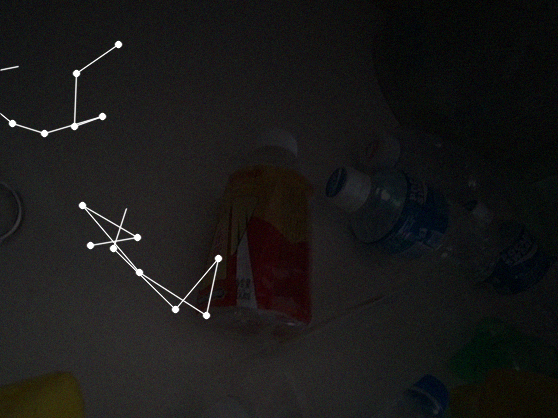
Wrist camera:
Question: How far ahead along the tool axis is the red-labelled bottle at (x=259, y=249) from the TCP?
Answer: 119 millimetres.

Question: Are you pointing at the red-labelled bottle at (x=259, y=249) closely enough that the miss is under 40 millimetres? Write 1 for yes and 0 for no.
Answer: 1

